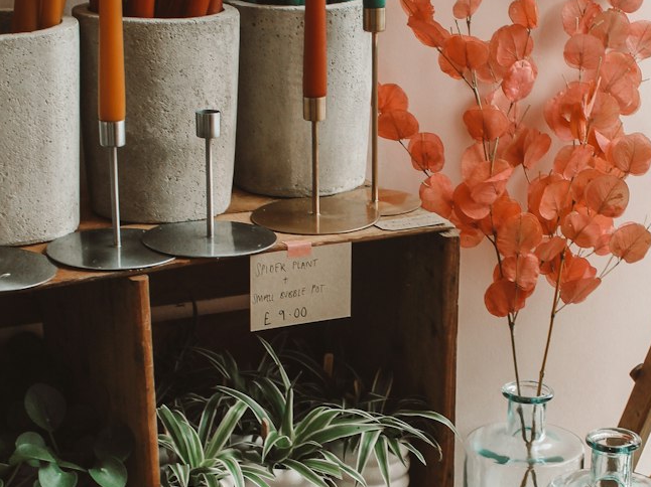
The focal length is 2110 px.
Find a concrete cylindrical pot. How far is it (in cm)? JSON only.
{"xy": [164, 115], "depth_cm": 143.0}
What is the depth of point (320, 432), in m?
1.532
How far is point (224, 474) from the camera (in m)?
1.483
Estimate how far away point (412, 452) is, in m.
1.612
